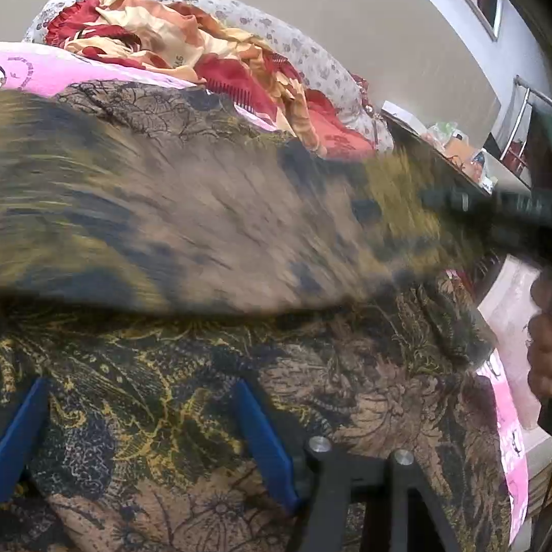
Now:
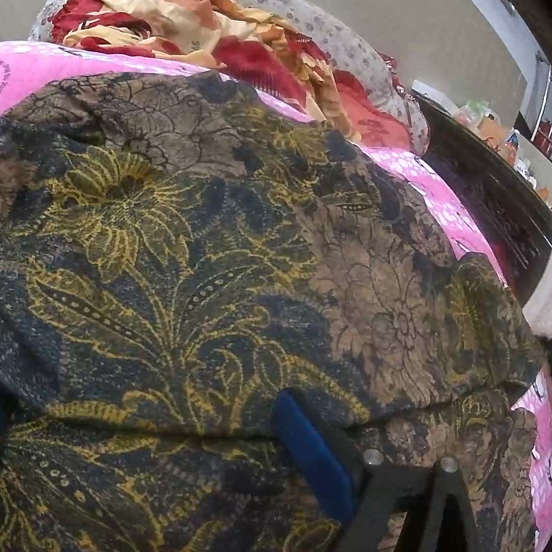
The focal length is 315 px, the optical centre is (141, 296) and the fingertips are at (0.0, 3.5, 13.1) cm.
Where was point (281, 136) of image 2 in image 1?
[251, 139]
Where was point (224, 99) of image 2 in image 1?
[208, 108]
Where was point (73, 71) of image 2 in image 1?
[87, 75]
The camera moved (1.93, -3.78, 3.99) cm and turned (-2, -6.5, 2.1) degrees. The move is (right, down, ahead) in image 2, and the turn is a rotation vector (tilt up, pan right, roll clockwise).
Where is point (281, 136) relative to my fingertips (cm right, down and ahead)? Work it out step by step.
Same point in image 1: (251, 139)
Lens distortion: noticeable, but triangulation still works here
Corrected for the turn = (251, 139) rotated by (2, 6.5, -2.1) degrees = (289, 112)
Shift in y = 112 - 136 = -24 px
Pixels from centre = 112 - 296 = -184 px
Depth = (focal length * move down - pixels from centre * move ahead) / shift = (315 * (-3.78) - (-184) * 3.99) / (-24) = (-1190.7 - (-734.16)) / (-24) = -456.54 / (-24) = 19.0 cm
Right of the camera: about 10.2 cm
Down from the camera: about -11.5 cm
Offset = (right, down, depth) - fingertips = (10.2, -11.5, 19.0) - (0.0, 3.5, 13.1) = (10.2, -15.0, 5.9) cm
Between the fingers? no
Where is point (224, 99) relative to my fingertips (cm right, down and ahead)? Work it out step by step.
Same point in image 1: (208, 108)
Lens distortion: too large to triangulate
Depth by eye: about 19.1 cm
Right of the camera: about 6.1 cm
Down from the camera: about -14.3 cm
Offset = (right, down, depth) - fingertips = (6.1, -14.3, 19.1) - (0.0, 3.5, 13.1) = (6.1, -17.8, 6.0) cm
Between the fingers? no
